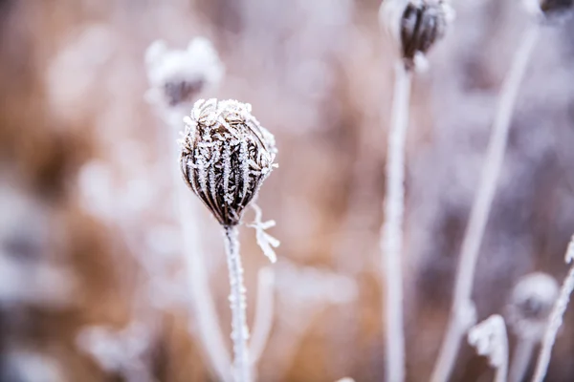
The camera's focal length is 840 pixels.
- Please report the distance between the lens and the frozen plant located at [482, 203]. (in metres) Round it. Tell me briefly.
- Somewhere near 0.29 m.
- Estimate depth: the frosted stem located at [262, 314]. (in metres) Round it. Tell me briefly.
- Roughly 0.34 m.
